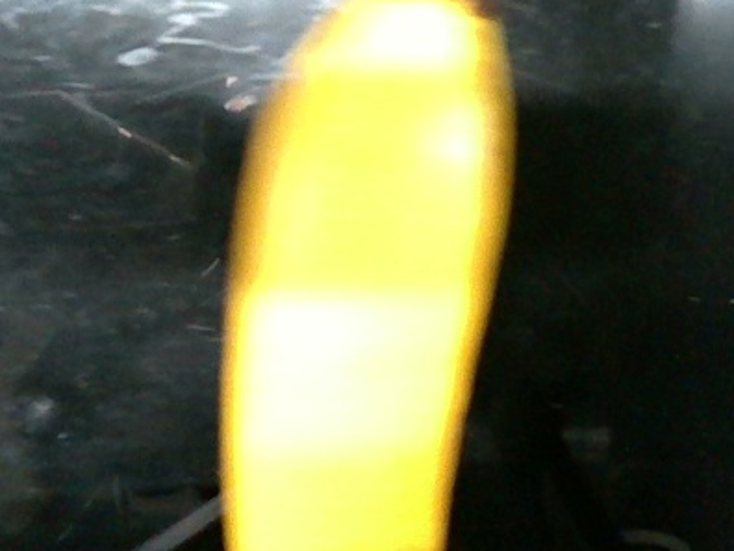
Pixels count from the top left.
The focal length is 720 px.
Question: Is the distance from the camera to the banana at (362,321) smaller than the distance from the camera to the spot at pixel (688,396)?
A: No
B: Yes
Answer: B

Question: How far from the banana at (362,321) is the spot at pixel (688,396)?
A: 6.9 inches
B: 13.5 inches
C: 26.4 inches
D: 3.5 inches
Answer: D

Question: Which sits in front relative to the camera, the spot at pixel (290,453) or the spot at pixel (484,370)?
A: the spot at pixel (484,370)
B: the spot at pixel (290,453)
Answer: B

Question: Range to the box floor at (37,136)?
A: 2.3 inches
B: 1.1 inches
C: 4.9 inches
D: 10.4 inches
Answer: C

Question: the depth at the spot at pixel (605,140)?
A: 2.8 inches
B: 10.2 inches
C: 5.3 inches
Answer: C

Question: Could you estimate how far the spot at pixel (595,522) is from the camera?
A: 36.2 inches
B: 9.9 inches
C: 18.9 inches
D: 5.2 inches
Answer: D

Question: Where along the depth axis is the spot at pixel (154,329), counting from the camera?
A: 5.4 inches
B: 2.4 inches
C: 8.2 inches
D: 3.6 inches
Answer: A

